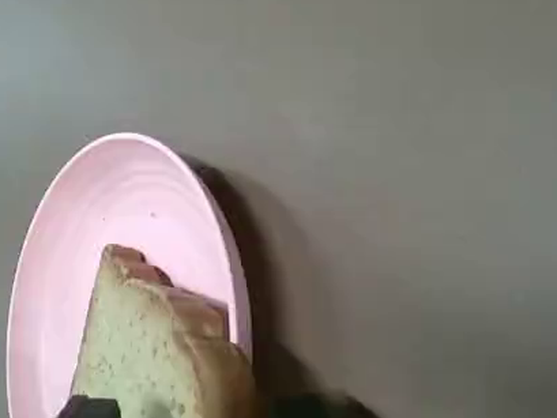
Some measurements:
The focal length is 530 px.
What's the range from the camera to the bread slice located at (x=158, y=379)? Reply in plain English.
The picture puts the bread slice located at (x=158, y=379) at a depth of 17.1 cm.

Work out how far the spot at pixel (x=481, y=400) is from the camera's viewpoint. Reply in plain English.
The spot at pixel (x=481, y=400) lies at roughly 14.9 cm from the camera.

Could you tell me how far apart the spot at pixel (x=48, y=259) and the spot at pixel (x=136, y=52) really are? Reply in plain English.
Taking depth into account, the spot at pixel (x=48, y=259) and the spot at pixel (x=136, y=52) are 13.1 cm apart.

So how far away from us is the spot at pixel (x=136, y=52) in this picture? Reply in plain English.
The spot at pixel (x=136, y=52) lies at roughly 30.2 cm from the camera.

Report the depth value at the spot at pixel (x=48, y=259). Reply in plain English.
The spot at pixel (x=48, y=259) appears at a camera distance of 29.8 cm.

